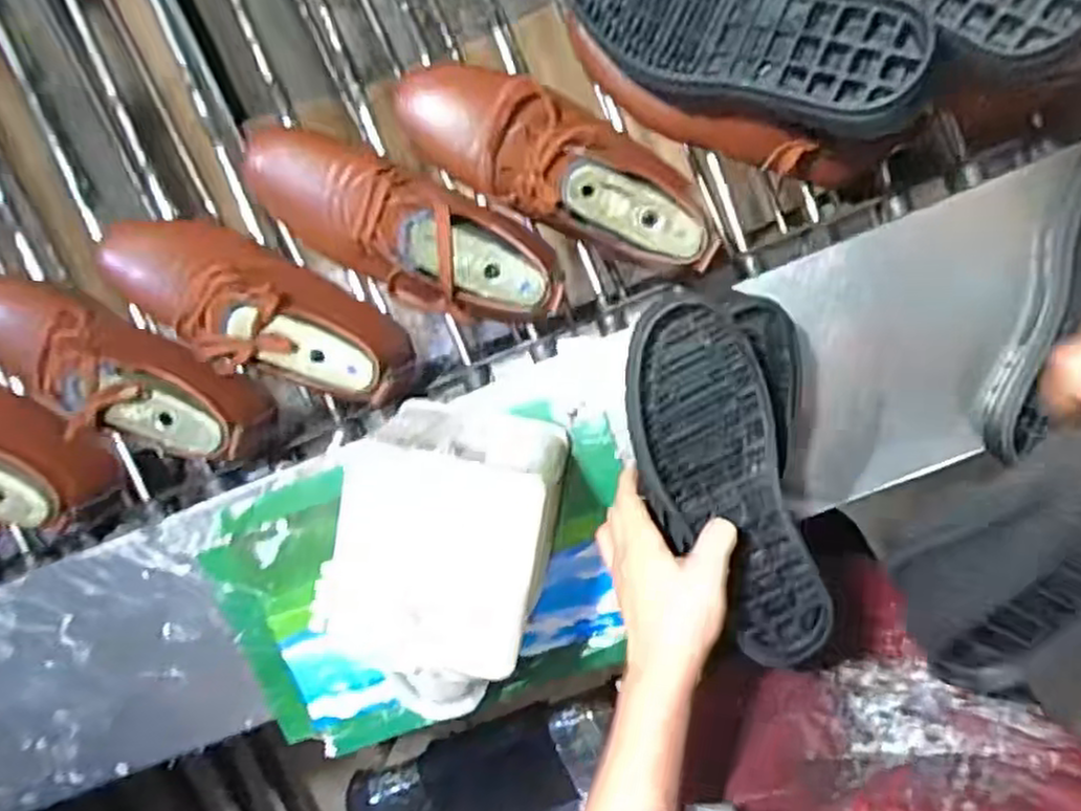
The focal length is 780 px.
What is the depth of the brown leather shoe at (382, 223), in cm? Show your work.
Edge pixels: (243, 153), (559, 306)
Actual size across the line of sight ≈ 27.2 cm
Size in the image = sqrt((559 - 243)^2 + (306 - 153)^2) = 351 px
Distance = focal length * actual size / size in the image = 780 * 27.2 / 351 = 60.4 cm
